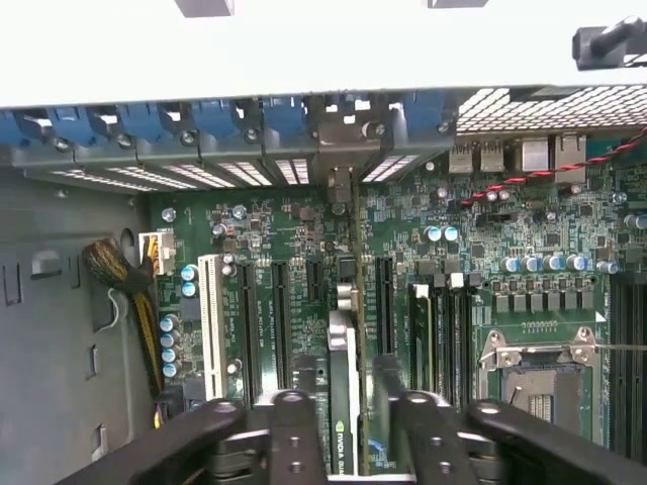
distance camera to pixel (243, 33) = 8.5 centimetres
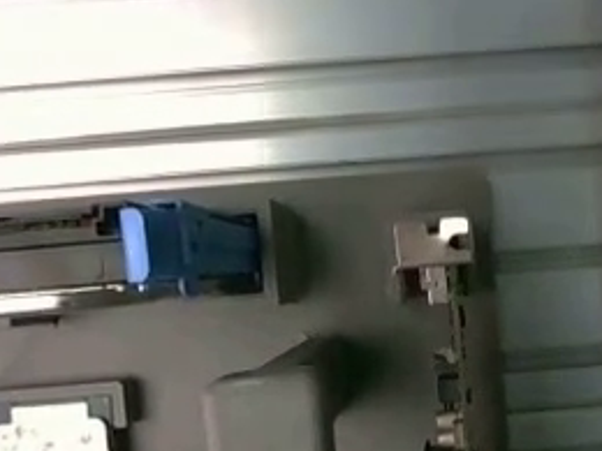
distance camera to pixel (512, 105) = 35.4 centimetres
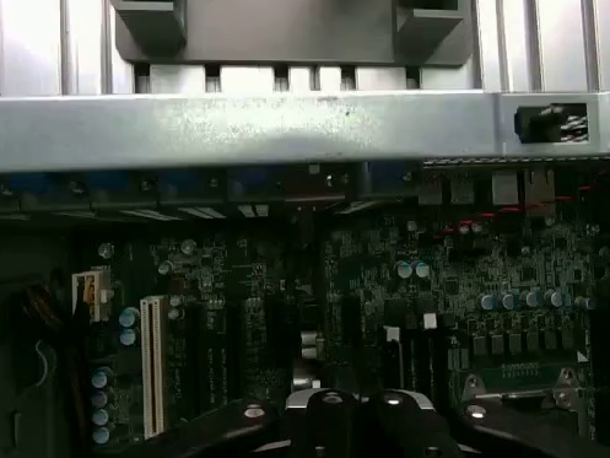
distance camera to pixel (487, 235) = 26.7 centimetres
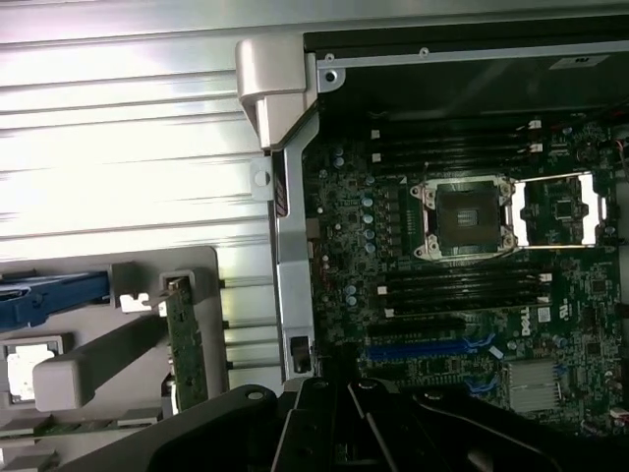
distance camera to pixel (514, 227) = 34.6 centimetres
